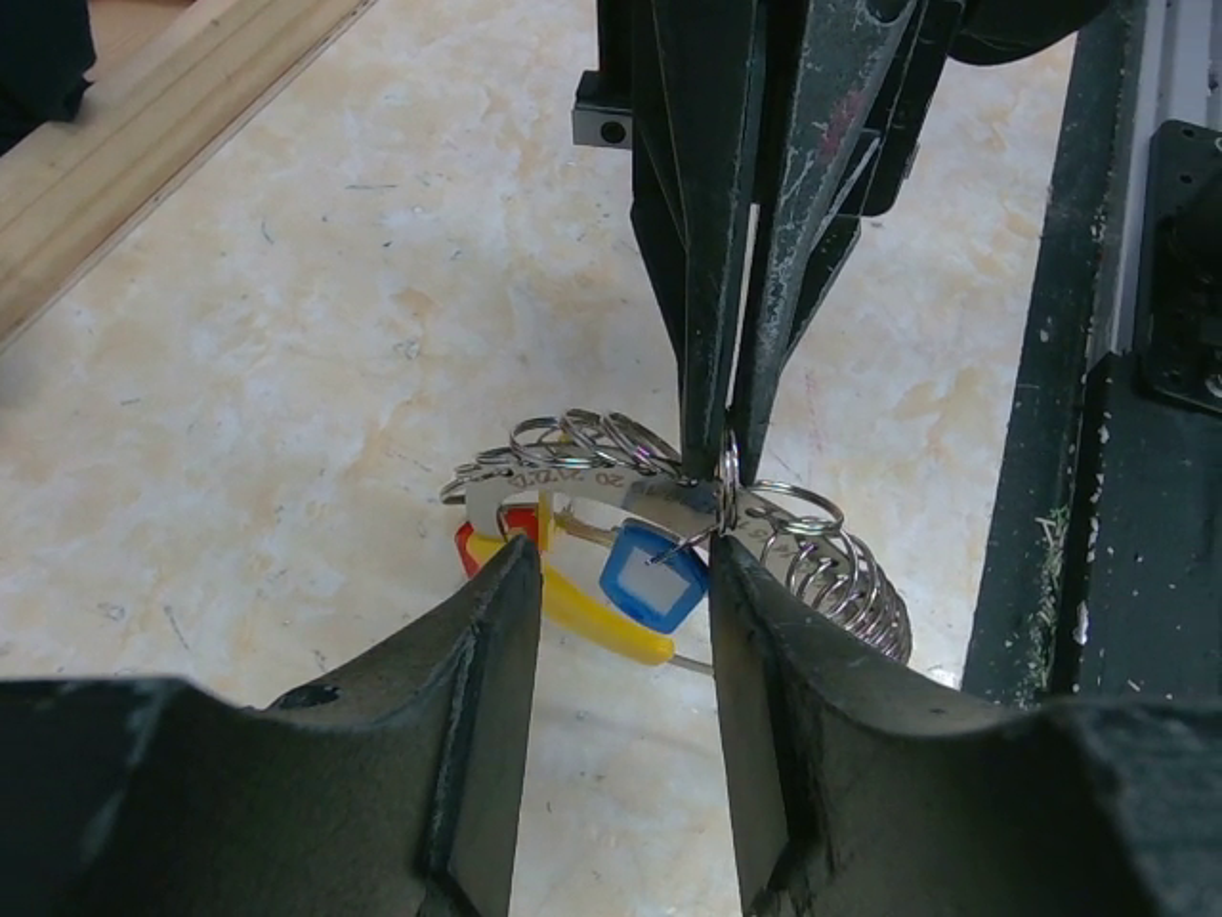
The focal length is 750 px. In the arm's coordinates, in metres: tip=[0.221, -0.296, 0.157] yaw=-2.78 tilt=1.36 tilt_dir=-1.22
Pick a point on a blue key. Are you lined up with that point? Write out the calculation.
Blue key: pixel (655, 593)
Where the gripper would land, going straight down: (625, 560)
Gap right in the picture ≈ 0.007 m
Gap up in the picture ≈ -0.005 m
Picture right, in the arm's axes = (cos(yaw), sin(yaw)) = (cos(-2.78), sin(-2.78)) = (-0.935, -0.354)
Picture up, in the arm's axes = (-sin(yaw), cos(yaw)) = (0.354, -0.935)
Move = gap right × picture right + gap up × picture up = 0.007 × (-0.935, -0.354) + (-0.005) × (0.354, -0.935) = (-0.008, 0.002) m
Goal = tip + move = (0.221, -0.296) + (-0.008, 0.002) = (0.213, -0.294) m
Distance to move = √((-0.008)² + 0.002²) = 0.008 m
Lined up (within 0.02 m)? 0.008 < 0.02, so yes
